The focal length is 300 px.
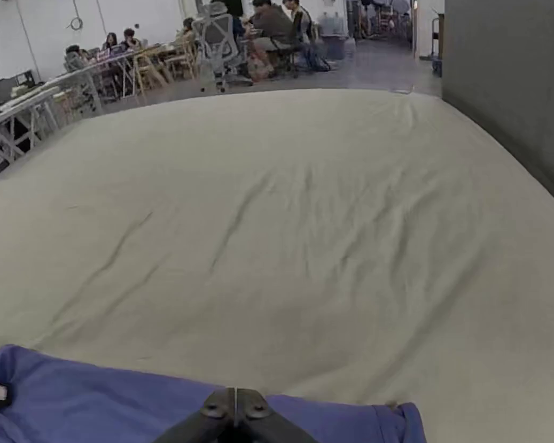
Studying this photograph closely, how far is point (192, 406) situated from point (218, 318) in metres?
0.123

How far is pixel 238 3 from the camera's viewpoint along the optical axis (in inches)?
219.74

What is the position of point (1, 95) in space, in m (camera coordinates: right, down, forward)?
(-2.390, -1.252, 1.815)

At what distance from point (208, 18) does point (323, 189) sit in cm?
357.9

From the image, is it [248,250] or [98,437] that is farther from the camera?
[248,250]

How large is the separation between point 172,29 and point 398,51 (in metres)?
5.270

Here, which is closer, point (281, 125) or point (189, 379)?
point (189, 379)

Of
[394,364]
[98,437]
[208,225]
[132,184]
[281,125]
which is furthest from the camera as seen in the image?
[281,125]

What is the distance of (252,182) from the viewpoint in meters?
0.639

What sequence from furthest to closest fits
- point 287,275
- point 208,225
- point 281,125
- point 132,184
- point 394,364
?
point 281,125
point 132,184
point 208,225
point 287,275
point 394,364

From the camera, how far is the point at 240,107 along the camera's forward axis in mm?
1143

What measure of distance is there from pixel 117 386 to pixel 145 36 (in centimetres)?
777.9

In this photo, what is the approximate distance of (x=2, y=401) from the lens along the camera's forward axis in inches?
8.84

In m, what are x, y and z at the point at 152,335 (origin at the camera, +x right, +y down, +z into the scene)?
(-0.156, 0.143, 0.342)

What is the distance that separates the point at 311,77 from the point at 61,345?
14.918 ft

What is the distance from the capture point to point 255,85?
153.36 inches

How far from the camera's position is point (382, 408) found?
0.252 meters

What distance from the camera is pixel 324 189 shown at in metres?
0.598

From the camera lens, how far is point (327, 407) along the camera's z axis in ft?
0.844

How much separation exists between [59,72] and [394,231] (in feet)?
29.986

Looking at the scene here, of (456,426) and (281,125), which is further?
(281,125)

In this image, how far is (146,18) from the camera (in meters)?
5.637

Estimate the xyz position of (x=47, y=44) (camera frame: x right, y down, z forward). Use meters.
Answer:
(-5.716, -4.974, 5.591)
